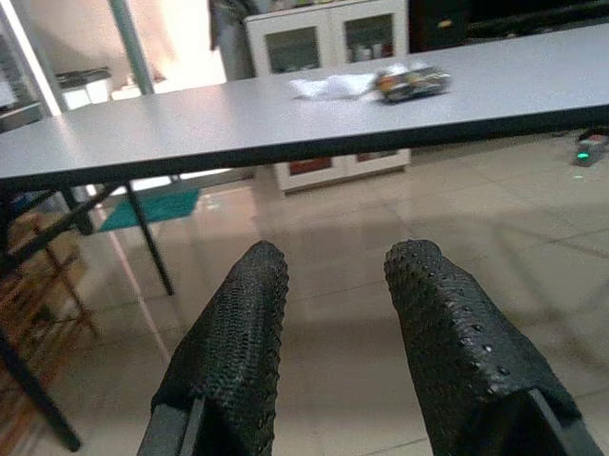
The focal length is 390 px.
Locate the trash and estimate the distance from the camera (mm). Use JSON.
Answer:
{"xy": [381, 81], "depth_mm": 526}

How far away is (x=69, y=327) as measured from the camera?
116.3cm

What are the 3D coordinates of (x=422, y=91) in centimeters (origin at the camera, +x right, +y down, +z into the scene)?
(15.5, -18.2, 51.7)

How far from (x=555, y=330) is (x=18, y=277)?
1366 mm

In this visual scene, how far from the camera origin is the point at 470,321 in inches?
2.52

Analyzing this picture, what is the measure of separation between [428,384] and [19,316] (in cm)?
113.4

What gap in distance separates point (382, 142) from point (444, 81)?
0.17 m

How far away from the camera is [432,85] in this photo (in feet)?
1.69

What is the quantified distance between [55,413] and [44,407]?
3.1 cm

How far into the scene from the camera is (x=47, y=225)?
1.22 metres

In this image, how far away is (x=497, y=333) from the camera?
6.2 centimetres

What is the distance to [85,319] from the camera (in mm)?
1129

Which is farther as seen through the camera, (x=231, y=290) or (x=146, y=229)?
(x=146, y=229)

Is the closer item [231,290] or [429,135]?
[231,290]

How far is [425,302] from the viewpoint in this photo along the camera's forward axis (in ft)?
0.25

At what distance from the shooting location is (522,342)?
0.06 metres

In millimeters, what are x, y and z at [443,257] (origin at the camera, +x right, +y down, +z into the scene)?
(30, 7, 84)
